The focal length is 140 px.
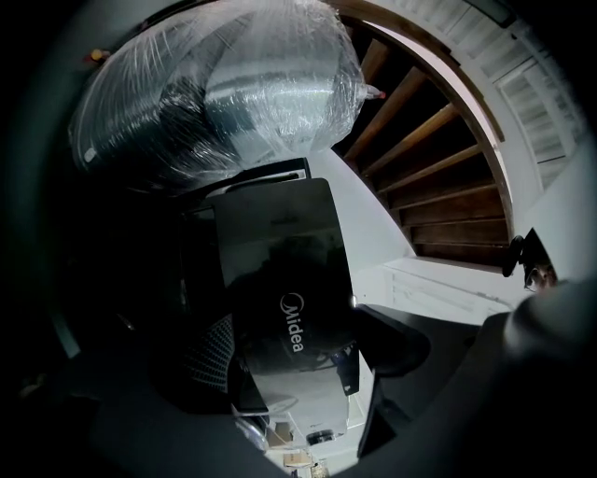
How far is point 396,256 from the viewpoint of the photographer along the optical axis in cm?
164.8

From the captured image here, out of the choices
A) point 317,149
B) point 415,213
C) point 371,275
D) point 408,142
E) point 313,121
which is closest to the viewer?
point 313,121

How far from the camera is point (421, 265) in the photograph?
136.7cm

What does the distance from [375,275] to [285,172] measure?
8.718 ft

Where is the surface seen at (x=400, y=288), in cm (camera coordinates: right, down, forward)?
(178.1, 86.6, 200.6)

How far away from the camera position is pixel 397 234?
1.60 metres

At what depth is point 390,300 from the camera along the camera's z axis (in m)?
2.25

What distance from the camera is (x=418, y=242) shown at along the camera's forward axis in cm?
141.6

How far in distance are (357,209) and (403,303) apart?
186.7 centimetres

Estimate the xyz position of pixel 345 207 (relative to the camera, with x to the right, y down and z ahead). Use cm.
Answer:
(56.5, -34.3, 154.7)

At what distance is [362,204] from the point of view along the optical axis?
5.076ft

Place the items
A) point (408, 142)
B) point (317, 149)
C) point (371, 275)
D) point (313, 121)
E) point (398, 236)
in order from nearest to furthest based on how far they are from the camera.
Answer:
point (313, 121) → point (317, 149) → point (408, 142) → point (398, 236) → point (371, 275)

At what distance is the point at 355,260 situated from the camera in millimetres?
1626

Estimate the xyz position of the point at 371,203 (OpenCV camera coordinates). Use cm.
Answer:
(90.4, -40.3, 154.7)

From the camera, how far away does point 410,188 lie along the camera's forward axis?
113.1 cm

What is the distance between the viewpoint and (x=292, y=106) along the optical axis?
10.91 inches

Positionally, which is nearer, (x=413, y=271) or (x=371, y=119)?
(x=371, y=119)

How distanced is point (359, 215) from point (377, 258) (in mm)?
606

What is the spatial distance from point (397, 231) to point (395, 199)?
0.45m

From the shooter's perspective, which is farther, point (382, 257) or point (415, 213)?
point (382, 257)

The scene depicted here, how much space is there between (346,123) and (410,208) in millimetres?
1497

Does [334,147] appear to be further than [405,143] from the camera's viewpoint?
Yes

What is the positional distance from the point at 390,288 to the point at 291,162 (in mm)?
2674
